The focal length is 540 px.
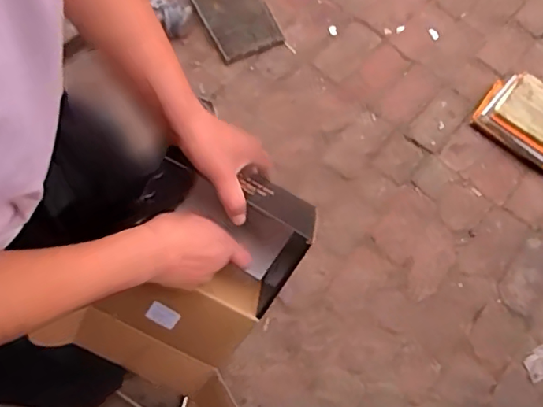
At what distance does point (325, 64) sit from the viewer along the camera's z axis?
1.706 metres

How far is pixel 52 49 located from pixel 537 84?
1598 mm

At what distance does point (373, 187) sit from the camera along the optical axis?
4.978ft

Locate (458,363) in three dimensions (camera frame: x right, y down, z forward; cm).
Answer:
(47.0, 40.5, 132.2)

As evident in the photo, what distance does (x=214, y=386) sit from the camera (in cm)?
65.2

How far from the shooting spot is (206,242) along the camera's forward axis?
0.534m

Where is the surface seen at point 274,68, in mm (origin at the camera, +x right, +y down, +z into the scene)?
(10, -410, 1679)

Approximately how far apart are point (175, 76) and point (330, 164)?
1.071m

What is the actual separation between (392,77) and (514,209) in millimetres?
540

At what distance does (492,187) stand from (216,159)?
123.6 centimetres

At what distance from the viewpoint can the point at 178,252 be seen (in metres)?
0.515

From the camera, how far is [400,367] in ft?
4.253

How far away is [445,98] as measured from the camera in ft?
5.422

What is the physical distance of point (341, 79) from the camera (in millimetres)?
1669

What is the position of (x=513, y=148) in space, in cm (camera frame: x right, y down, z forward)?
(70.7, -15.8, 157.0)

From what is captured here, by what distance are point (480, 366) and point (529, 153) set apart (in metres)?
0.634

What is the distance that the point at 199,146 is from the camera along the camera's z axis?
504mm
